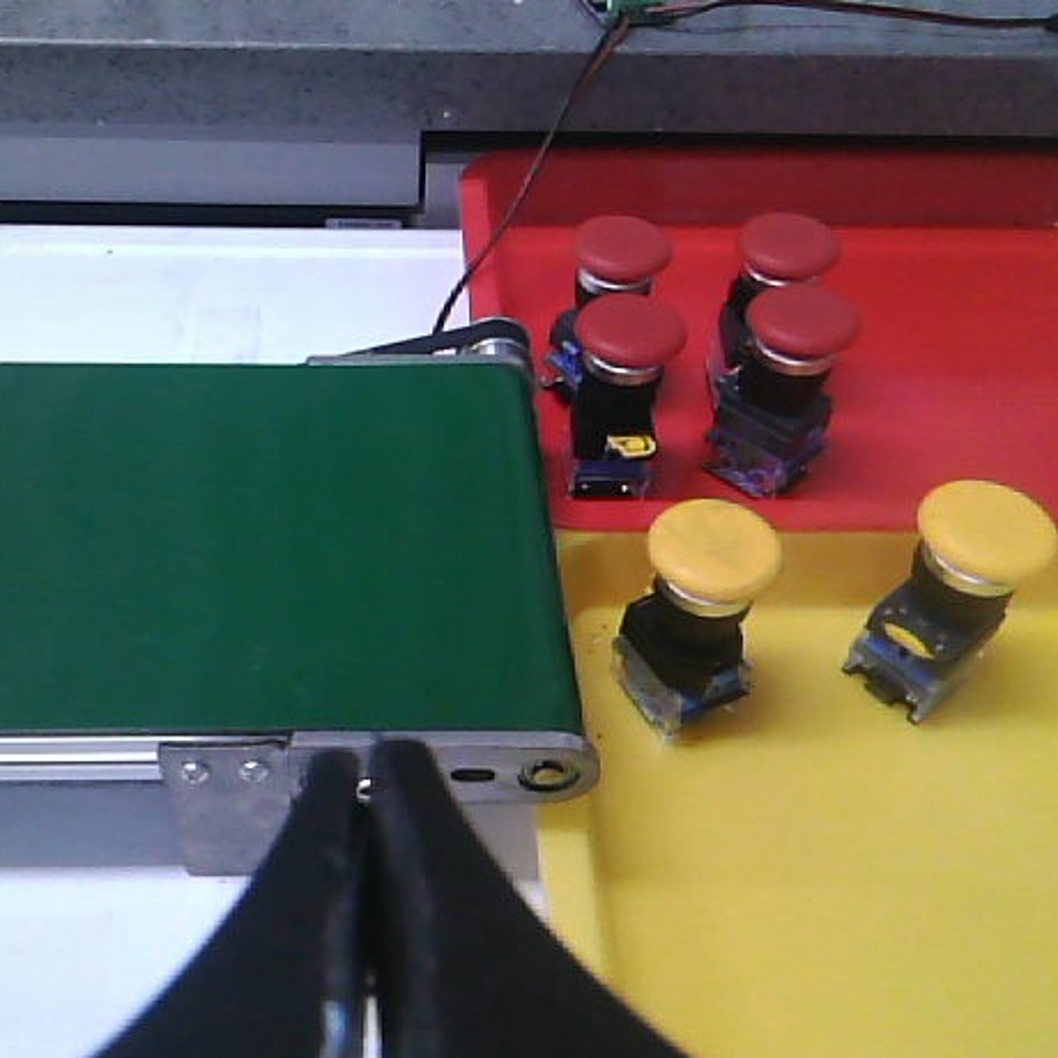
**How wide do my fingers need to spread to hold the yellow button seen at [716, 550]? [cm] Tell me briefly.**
Just about 3.6 cm.

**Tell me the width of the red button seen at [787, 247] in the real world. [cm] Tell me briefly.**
roughly 3.5 cm

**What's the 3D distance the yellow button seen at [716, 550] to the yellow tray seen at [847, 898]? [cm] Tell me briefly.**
Approximately 10.9 cm.

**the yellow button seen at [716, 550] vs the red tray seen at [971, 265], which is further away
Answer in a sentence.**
The red tray is farther.

